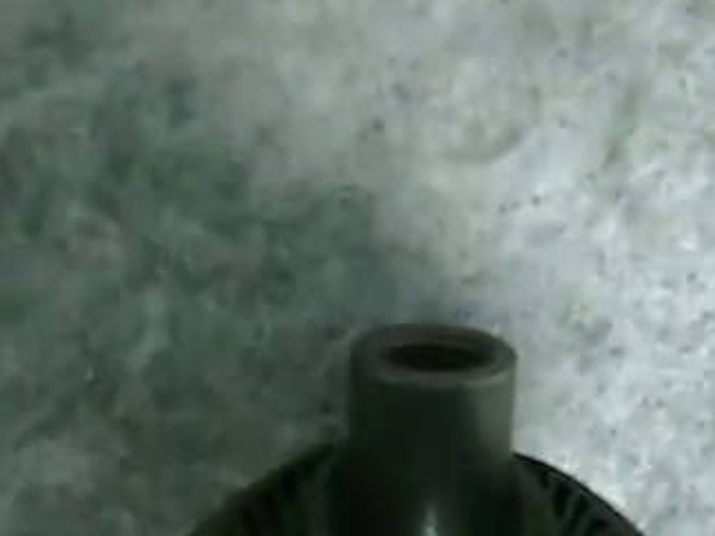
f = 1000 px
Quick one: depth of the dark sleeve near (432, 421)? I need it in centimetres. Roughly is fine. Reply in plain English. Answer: Approximately 10 centimeters.
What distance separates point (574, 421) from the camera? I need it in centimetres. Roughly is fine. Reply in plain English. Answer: Somewhere near 13 centimeters.
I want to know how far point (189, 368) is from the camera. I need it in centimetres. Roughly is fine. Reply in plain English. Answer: Depth: 13 centimeters.
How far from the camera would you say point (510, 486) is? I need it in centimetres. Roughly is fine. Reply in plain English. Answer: The depth is 11 centimeters.
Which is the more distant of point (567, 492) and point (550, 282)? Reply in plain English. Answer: Point (550, 282) is deeper.
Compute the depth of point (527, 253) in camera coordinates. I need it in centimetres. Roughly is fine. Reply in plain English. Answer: Around 13 centimeters.
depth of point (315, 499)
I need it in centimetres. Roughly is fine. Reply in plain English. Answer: About 11 centimeters.
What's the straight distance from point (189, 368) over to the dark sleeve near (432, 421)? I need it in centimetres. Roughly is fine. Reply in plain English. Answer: It comes to 4 centimeters.
